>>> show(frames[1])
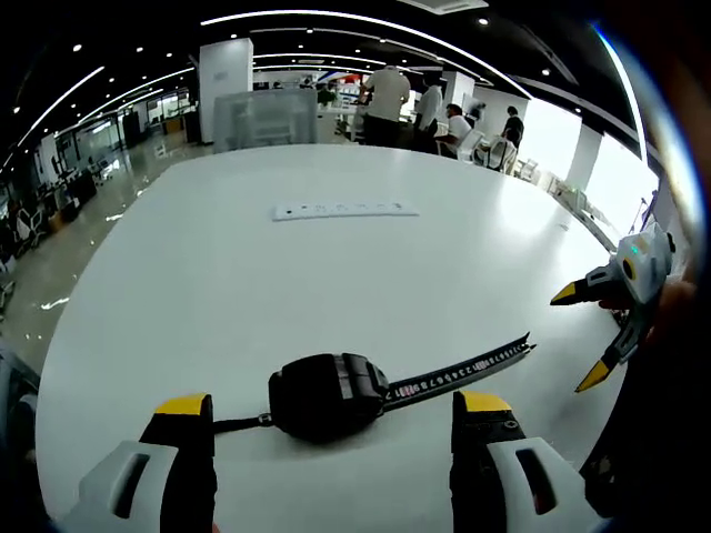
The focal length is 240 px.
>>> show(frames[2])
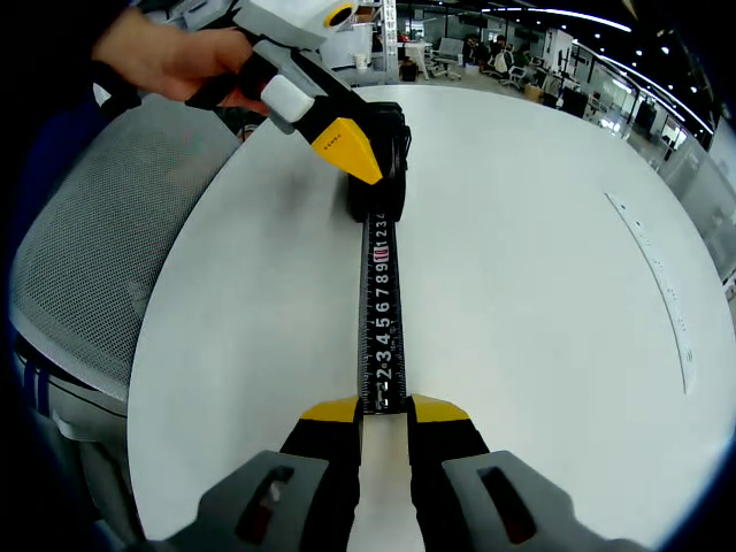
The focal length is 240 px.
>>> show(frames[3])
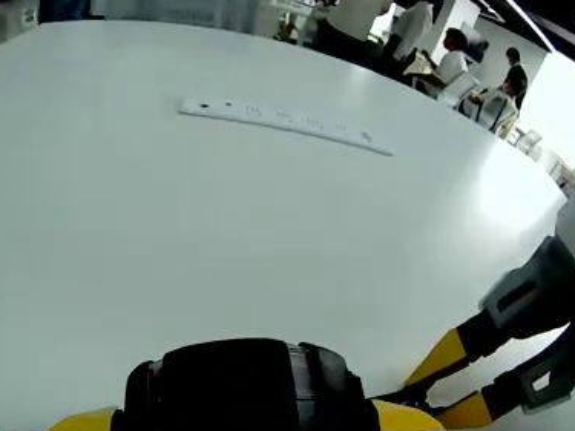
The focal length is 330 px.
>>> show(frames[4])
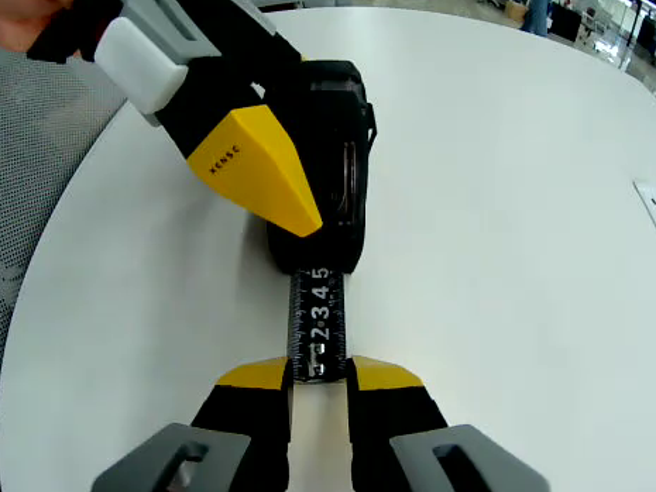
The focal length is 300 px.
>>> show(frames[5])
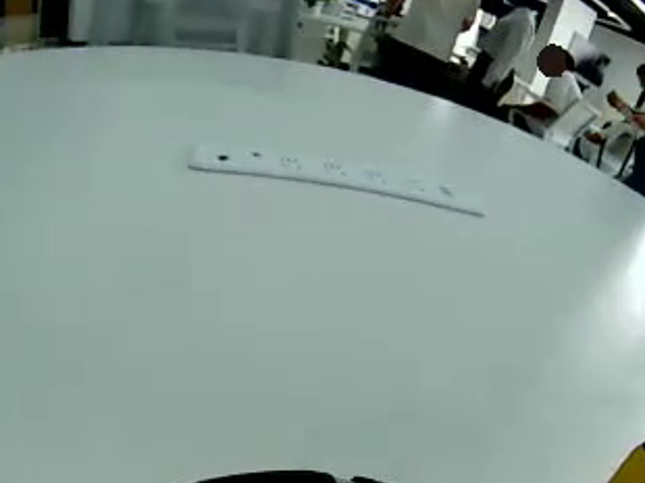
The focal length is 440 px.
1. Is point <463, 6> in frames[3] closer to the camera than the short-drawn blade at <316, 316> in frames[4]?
no
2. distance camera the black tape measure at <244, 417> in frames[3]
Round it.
3 inches
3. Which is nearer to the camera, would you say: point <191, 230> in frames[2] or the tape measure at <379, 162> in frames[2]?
the tape measure at <379, 162> in frames[2]
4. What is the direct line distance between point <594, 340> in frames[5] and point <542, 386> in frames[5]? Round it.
4 inches
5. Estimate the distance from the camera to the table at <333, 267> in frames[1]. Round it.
12 inches
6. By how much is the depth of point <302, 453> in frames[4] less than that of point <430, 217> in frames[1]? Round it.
13 inches
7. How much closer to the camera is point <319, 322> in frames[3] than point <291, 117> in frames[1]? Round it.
25 inches
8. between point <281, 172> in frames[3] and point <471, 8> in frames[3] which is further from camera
point <471, 8> in frames[3]
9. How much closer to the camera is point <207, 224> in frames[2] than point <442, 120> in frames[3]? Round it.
18 inches
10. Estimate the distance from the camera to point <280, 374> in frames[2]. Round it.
5 inches
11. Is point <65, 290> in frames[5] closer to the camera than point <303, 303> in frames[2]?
no
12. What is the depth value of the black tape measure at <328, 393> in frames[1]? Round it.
5 inches
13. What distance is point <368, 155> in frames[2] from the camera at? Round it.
5 inches
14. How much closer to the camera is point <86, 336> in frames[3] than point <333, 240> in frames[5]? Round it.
6 inches
